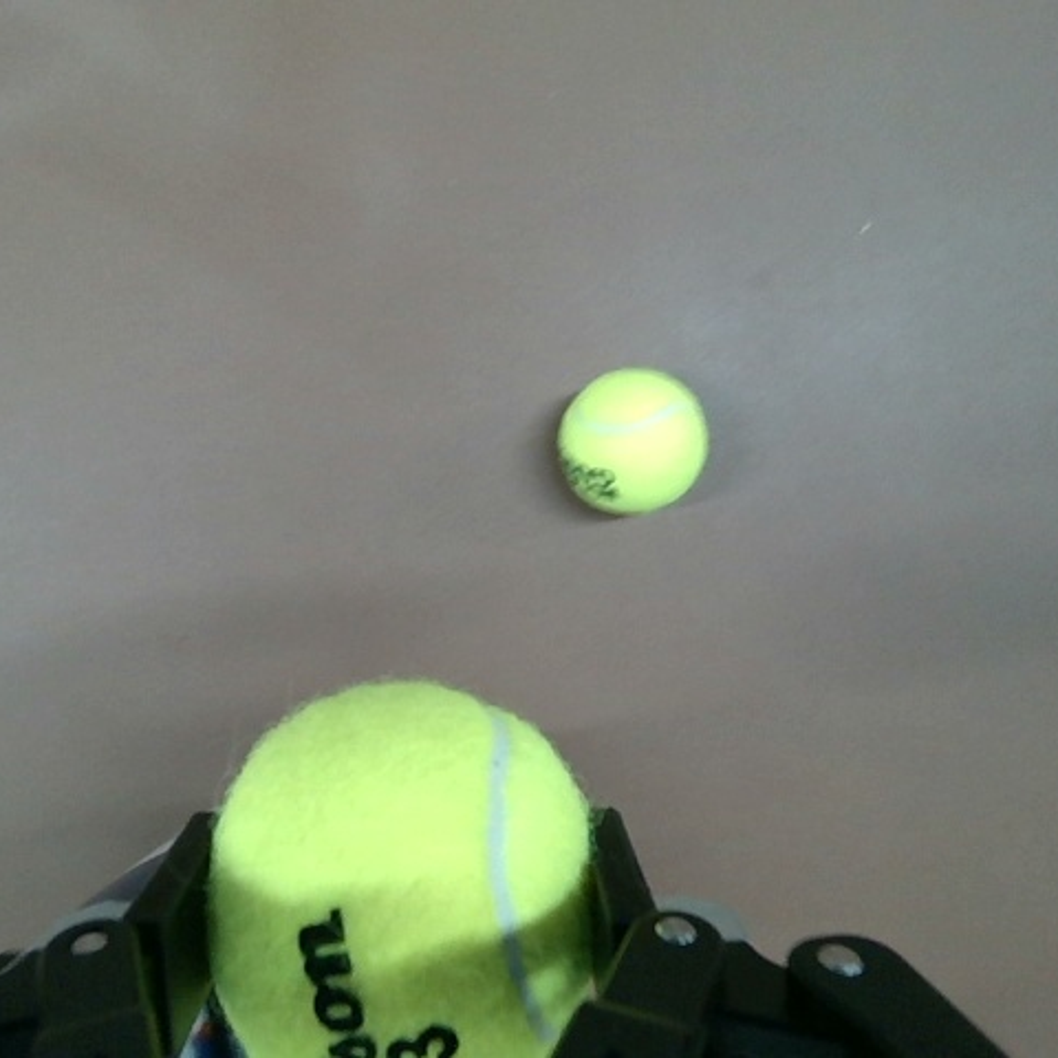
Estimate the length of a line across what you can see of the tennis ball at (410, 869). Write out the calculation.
True size ~ 5.9 cm
Opposite edges: (212, 869), (587, 869)
Size in the image = 587 - 212 = 375 px
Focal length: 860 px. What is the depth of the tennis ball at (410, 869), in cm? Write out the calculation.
Depth = focal length * true size / size in the image = 860 * 5.9 / 375 = 13.5 cm
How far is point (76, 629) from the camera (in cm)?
45.4
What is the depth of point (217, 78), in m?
0.432
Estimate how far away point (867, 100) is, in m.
0.420
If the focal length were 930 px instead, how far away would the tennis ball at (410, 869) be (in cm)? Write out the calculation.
Depth = focal length * true size / size in the image = 930 * 5.9 / 375 = 14.6 cm
